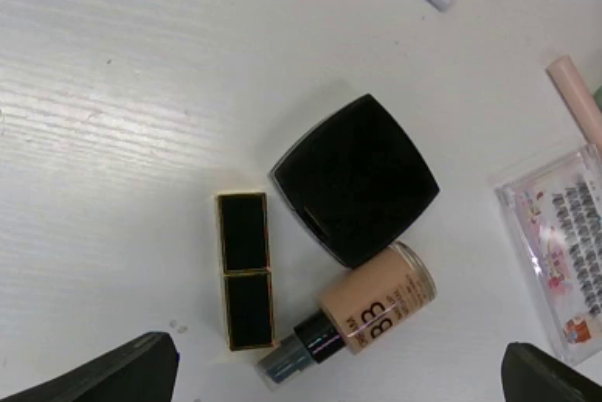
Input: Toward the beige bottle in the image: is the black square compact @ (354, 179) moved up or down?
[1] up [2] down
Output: [2]
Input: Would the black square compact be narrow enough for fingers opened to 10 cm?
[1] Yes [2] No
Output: [1]
